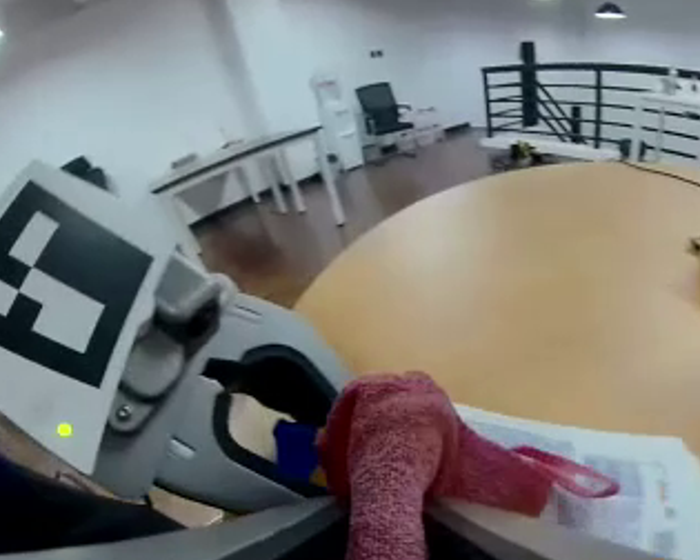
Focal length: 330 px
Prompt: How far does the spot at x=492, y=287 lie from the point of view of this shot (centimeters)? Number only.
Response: 30.5

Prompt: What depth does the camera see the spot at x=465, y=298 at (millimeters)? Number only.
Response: 301

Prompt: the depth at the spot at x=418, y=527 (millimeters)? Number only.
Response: 75

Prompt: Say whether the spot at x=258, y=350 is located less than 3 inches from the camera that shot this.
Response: no

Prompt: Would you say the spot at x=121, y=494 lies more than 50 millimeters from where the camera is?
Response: yes

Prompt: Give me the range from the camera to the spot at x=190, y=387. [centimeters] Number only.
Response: 12.9

